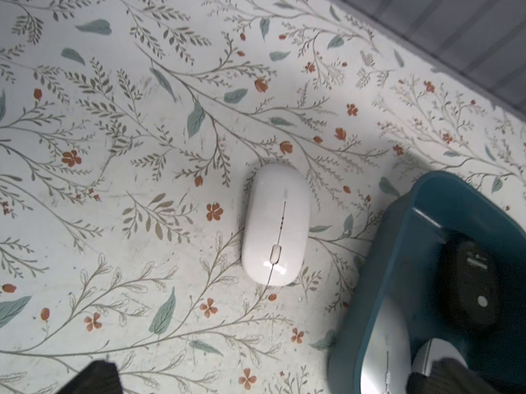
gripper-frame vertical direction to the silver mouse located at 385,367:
down
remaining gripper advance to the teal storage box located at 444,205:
0.249 meters
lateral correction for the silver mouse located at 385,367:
right
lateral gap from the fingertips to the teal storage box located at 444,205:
right: 0.190 meters
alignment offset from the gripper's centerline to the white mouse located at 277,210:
right: 0.008 meters / down: 0.061 meters
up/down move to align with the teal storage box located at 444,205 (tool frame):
down: 0.088 meters
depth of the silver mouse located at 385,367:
0.282 meters
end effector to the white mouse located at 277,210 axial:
0.192 meters
